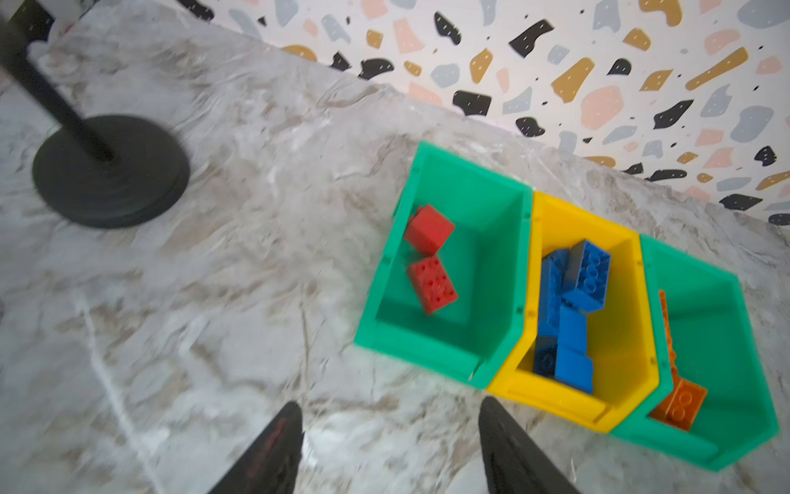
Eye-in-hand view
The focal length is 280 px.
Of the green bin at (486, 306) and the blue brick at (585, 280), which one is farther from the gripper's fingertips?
blue brick
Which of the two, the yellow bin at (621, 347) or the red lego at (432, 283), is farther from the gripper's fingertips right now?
yellow bin
